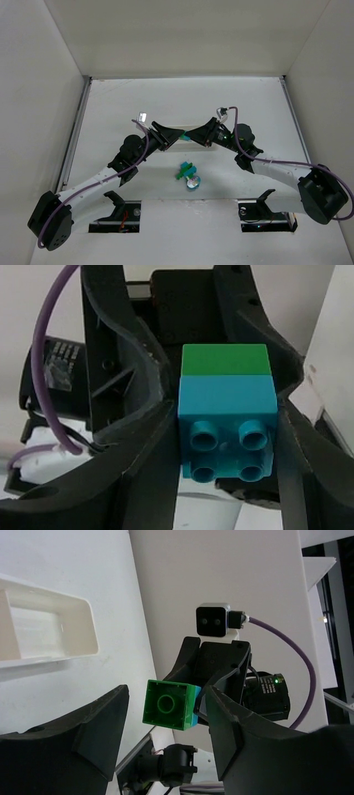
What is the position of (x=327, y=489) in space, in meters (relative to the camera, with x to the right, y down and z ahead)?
(0.025, 0.016, 0.070)

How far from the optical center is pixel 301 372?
162 mm

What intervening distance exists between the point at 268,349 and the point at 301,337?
2.053 ft

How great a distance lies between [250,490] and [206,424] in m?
0.363

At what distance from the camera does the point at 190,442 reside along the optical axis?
0.438ft

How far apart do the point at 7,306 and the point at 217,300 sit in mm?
569

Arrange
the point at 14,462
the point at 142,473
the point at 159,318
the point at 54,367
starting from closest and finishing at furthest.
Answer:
the point at 142,473 → the point at 159,318 → the point at 54,367 → the point at 14,462

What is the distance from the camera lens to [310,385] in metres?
0.656

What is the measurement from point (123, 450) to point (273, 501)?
0.414 m

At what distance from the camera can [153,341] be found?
0.179 metres

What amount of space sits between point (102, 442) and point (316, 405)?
0.471 metres

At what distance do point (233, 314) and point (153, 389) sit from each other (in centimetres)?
7.1

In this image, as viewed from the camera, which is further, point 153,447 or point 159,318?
point 159,318

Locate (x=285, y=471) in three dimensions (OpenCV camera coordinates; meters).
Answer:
(0.028, 0.020, 0.110)

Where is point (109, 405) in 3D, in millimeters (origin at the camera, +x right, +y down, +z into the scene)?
(-34, 4, 226)

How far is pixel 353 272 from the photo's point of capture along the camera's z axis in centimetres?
56.2

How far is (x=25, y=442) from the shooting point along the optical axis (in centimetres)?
55.5

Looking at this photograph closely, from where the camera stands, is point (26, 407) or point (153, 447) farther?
point (26, 407)

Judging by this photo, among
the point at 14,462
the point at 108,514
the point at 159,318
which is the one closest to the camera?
the point at 108,514

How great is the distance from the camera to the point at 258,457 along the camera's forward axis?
0.458 feet

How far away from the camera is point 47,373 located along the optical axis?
1.006 ft

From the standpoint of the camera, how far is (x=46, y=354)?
30.9 centimetres

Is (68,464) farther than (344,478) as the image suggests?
Yes
